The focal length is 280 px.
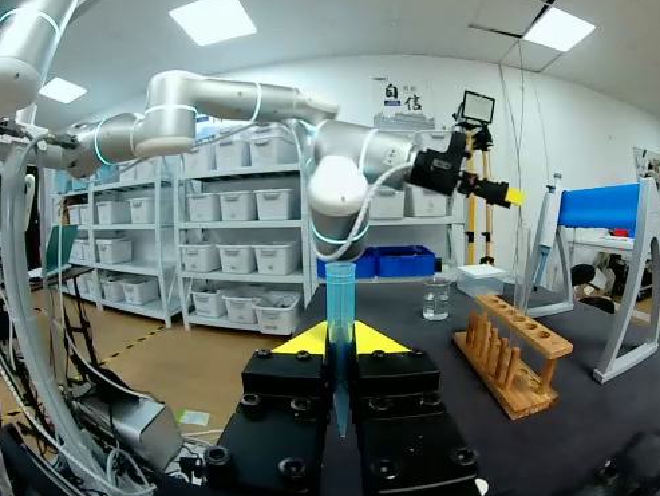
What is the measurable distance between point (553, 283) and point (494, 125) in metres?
1.781

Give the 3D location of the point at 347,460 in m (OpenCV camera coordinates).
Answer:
(0.014, 0.207, 0.217)

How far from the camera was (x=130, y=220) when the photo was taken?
2.569 m

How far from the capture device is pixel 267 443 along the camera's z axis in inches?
2.37

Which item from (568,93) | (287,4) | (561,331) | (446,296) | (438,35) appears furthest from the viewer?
(568,93)

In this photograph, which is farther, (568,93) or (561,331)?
(568,93)

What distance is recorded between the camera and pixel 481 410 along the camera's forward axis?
25.8cm

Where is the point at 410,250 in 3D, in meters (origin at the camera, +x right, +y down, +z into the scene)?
(0.692, 0.023, 2.380)

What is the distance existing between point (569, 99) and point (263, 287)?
160.45 inches

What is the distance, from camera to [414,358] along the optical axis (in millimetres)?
89

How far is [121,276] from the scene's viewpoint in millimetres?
2613

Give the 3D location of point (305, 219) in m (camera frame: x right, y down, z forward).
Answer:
(-0.175, -0.208, 2.042)

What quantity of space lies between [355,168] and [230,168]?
1.919 metres

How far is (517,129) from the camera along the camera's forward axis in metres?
2.255

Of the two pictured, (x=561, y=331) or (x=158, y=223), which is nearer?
(x=561, y=331)

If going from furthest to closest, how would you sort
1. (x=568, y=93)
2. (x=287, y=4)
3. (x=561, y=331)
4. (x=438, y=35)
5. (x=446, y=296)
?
(x=568, y=93) > (x=438, y=35) > (x=287, y=4) > (x=446, y=296) > (x=561, y=331)

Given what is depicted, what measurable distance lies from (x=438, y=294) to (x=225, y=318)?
2.125 m

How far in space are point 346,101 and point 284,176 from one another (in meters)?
0.936

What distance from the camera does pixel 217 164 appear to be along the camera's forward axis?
6.934ft

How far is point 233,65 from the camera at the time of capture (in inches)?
96.21

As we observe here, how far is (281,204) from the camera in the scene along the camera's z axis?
2.094 metres

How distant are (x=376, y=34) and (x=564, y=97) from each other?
240.3cm

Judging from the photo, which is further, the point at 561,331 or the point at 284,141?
the point at 284,141
